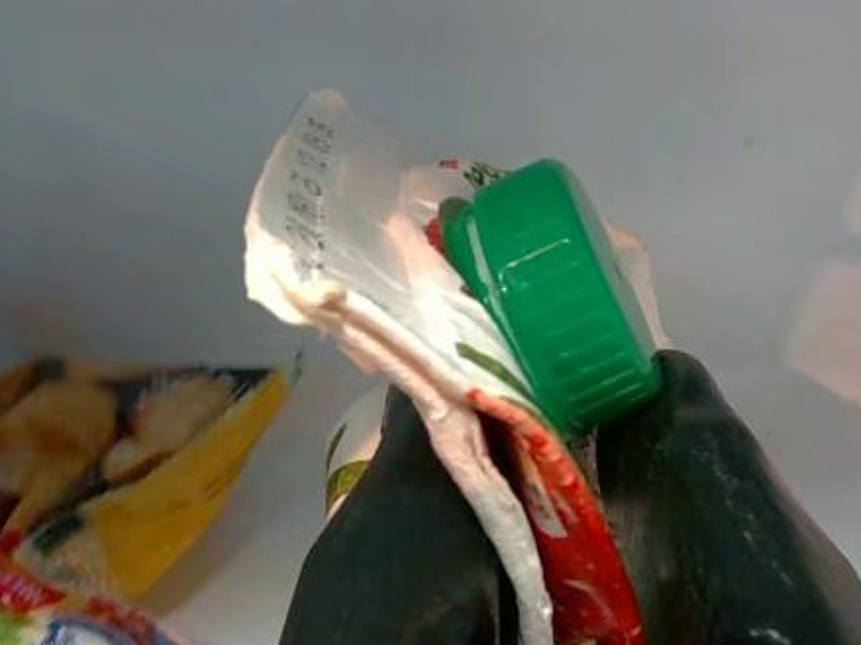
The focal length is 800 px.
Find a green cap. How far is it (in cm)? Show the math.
Location: (532, 248)
Edge pixels: (495, 183), (617, 414)
Size in pixels = sqrt((617 - 495)^2 + (414 - 183)^2) = 261 px
Real size: about 2.6 cm
Depth = focal length * real size / size in pixels = 800 * 2.6 / 261 = 8.0 cm
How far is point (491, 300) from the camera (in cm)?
7.5
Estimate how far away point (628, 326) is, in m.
0.07
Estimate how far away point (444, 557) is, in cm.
5.9
